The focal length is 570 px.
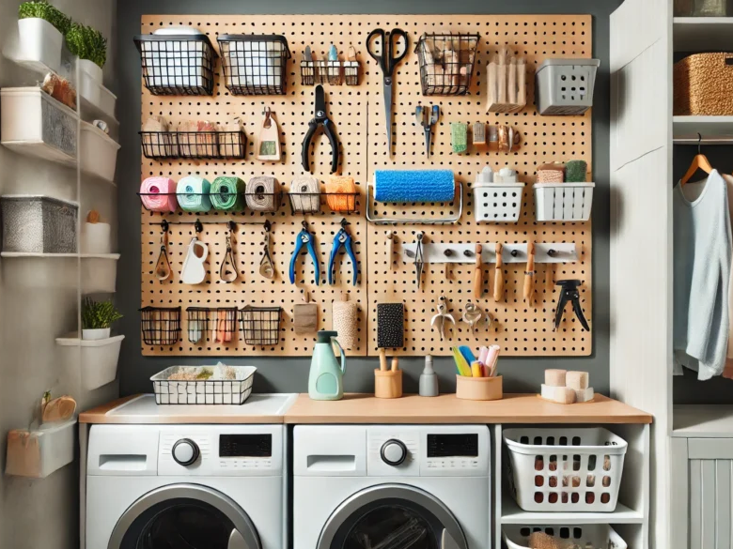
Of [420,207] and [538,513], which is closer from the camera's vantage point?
[538,513]

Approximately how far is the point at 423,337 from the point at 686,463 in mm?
1049

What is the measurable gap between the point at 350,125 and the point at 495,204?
2.31 feet

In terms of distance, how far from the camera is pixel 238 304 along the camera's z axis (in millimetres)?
2431

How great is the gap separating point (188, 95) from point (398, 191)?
1.01m

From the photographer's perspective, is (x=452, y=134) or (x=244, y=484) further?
(x=452, y=134)

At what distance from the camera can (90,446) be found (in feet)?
6.49

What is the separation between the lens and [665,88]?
77.5 inches

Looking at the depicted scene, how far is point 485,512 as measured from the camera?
195 centimetres

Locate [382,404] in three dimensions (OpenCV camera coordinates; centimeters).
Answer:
(6, 50, 217)

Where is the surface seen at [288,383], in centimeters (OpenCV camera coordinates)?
(-34, 47, 245)

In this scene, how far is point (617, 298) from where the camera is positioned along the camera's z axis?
93.4 inches

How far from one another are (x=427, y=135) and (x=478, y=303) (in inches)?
29.6

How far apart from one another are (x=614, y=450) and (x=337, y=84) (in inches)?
70.7

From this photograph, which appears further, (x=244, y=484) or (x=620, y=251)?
(x=620, y=251)

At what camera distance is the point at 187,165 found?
2.43 m

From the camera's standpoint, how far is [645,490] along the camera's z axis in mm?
2001

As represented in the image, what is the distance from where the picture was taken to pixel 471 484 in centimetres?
195

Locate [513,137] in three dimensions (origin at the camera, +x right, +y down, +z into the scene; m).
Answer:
(0.63, -0.59, 2.43)

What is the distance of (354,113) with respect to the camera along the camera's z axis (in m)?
2.44

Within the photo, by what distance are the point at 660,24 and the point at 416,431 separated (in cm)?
167
